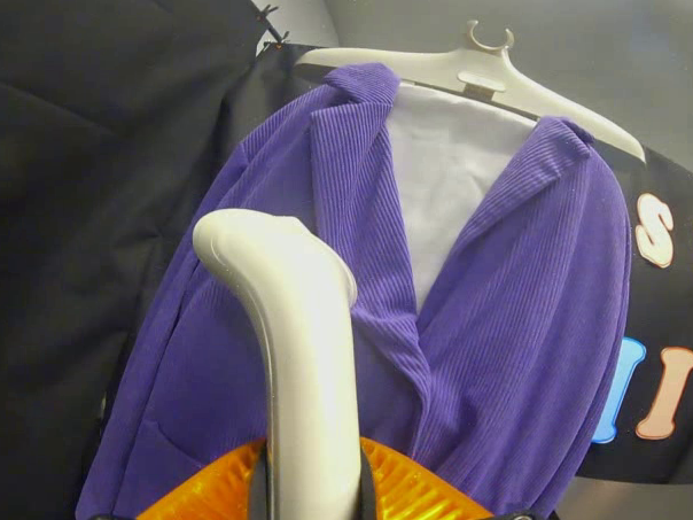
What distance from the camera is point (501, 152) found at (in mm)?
282

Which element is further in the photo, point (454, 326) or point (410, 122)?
point (410, 122)

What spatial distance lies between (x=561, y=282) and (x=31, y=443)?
915 millimetres

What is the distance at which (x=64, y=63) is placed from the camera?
18.33 inches

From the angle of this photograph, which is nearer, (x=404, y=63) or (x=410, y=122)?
(x=410, y=122)

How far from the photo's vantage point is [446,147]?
0.951 feet

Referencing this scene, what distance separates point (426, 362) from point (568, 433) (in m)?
0.14

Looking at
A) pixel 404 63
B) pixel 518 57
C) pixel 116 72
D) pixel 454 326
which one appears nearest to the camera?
pixel 454 326

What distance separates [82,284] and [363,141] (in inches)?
25.26

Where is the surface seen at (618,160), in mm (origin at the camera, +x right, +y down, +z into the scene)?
(297, -127, 314)

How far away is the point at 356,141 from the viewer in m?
0.26

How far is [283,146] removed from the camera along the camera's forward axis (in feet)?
0.94

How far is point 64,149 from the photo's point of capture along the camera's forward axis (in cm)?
53.4

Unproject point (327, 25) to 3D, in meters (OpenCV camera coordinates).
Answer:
(-0.104, -2.226, 2.537)

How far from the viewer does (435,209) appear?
0.885ft

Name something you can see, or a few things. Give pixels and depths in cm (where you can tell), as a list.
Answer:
- pale plastic hanger (484, 72)
- plain white shirt (444, 184): 27.7 cm
- garment steamer (302, 388): 11.5 cm
- black cloth wall (26, 194): 47.9 cm
- purple jacket (519, 331): 22.0 cm

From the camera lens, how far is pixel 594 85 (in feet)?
6.73

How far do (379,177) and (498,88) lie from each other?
197 millimetres
